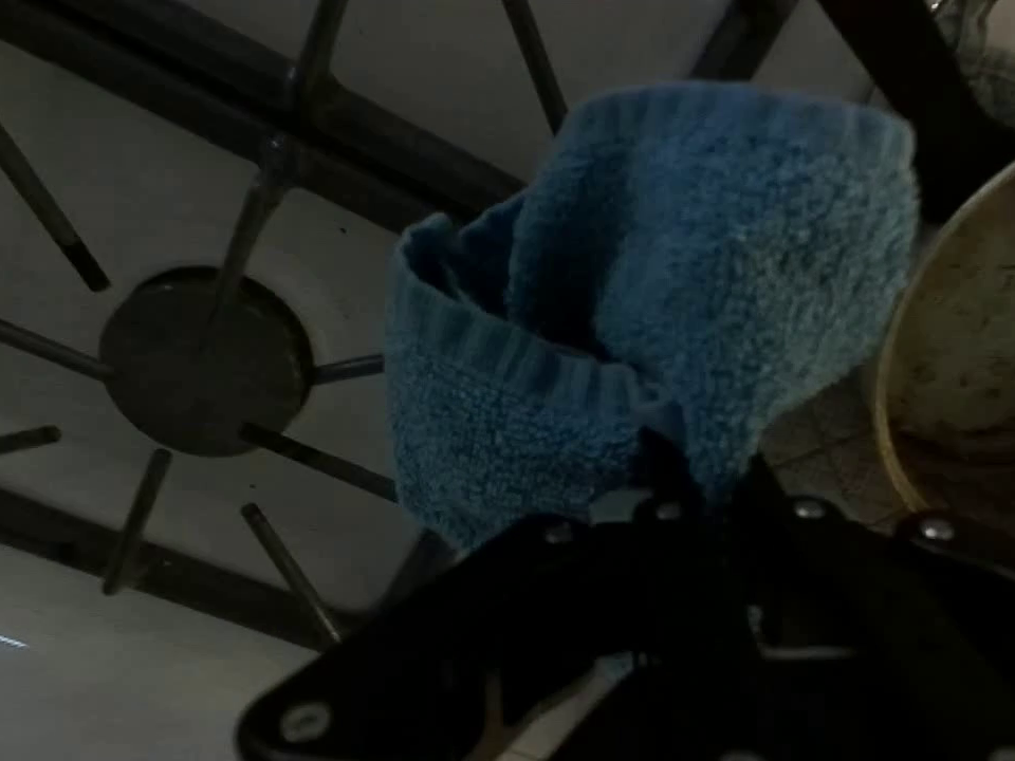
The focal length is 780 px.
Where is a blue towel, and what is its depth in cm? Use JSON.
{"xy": [664, 294], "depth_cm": 13.6}
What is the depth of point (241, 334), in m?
0.31
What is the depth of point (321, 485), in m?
0.36
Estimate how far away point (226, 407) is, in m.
0.33
